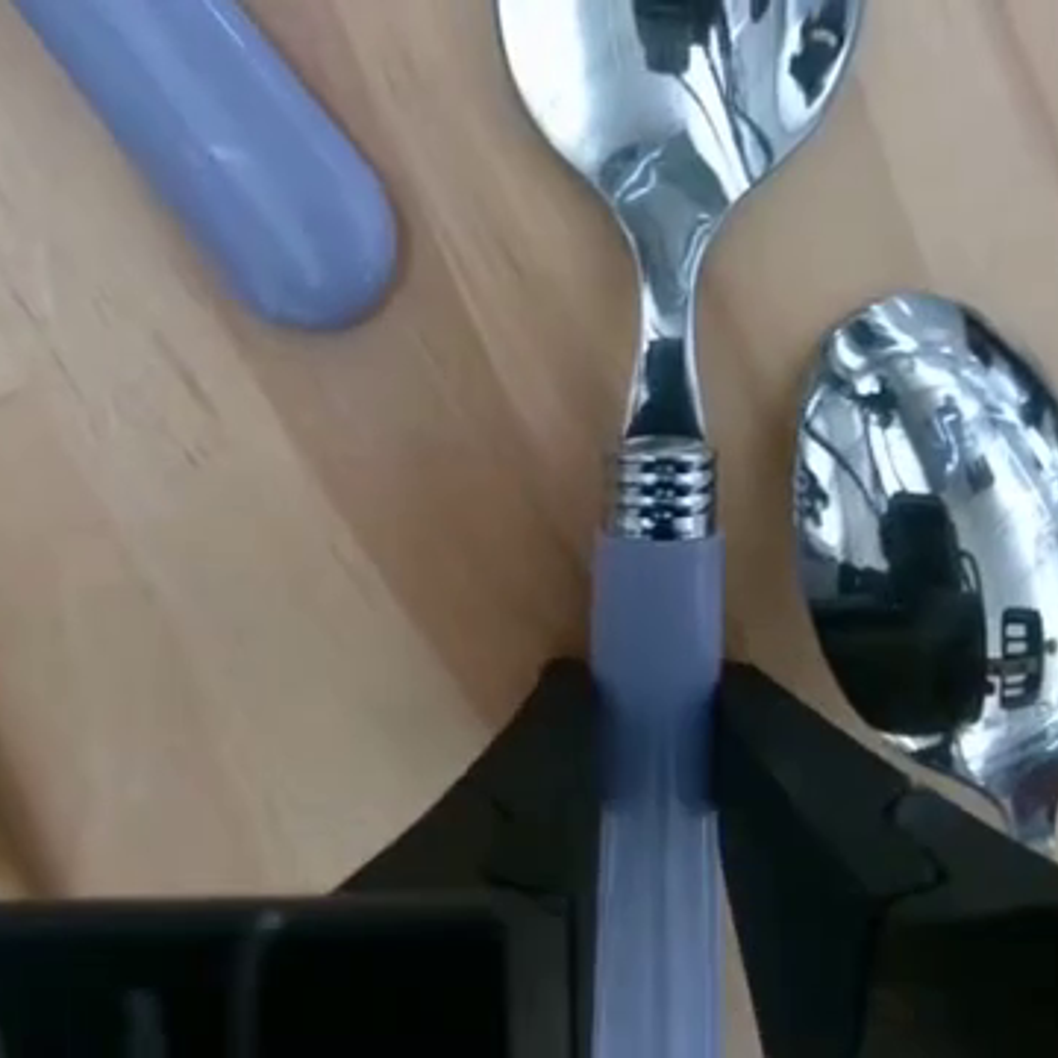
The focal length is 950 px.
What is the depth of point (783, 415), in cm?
9.2
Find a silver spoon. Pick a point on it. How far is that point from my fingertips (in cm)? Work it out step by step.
Where the fingertips would meet: at (670, 695), depth ≈ 10.9 cm
Silver spoon: at (959, 527), depth ≈ 9.1 cm
Forward = object depth - fingertip depth = 9.1 - 10.9 = -1.8 cm
Right of the fingertips ≈ 2.6 cm
Down from the fingertips ≈ -1.9 cm
Distance = √(forward² + right² + down²) = √((-1.8)² + 2.6² + (-1.9)²) = 3.7 cm
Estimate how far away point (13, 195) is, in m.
0.086
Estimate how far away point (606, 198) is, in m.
0.084
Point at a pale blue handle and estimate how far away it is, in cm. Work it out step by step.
Location: (236, 145)
Edge pixels: (154, 186), (293, 77)
Span in the image = √((293 - 154)² + (186 - 77)²) = 177 px
Real span ≈ 1.6 cm
Distance from the camera = focal length · real span / span in the image = 950 · 1.6 / 177 = 8.6 cm
